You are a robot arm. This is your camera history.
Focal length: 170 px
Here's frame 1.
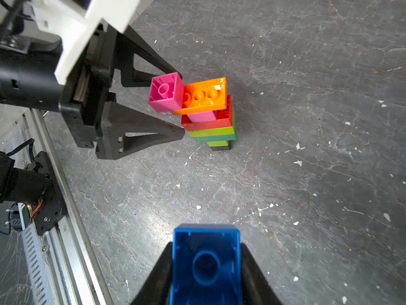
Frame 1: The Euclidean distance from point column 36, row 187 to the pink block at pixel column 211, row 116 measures 17.0 in.
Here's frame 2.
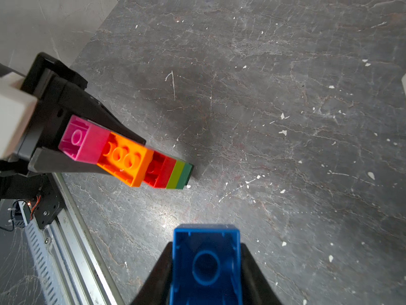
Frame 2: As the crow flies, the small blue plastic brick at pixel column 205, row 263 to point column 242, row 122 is 9.0 in.
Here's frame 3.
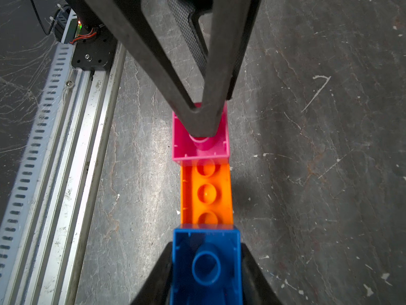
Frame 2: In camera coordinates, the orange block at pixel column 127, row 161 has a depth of 6.1 in.
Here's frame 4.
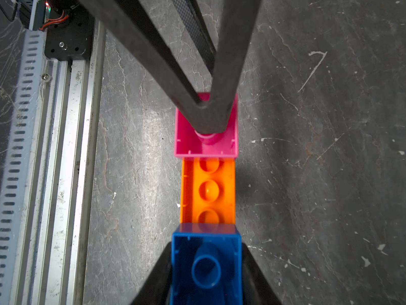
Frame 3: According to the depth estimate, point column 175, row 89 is 2.8 in from the camera.
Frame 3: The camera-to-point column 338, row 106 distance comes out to 9.2 in.
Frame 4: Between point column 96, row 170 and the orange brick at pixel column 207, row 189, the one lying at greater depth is point column 96, row 170.
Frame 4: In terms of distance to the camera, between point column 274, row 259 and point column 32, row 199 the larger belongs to point column 32, row 199.
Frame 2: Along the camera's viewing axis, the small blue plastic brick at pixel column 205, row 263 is 3.3 in out.
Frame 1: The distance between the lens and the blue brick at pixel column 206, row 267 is 3.2 in.
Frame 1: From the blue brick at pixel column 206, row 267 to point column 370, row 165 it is 10.5 in.
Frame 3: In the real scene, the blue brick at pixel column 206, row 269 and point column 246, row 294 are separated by 0.8 in, point to point.
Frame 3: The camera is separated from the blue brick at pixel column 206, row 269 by 3.2 in.
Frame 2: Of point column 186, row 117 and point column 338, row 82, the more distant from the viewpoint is point column 186, row 117.
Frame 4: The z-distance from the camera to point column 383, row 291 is 7.4 in.
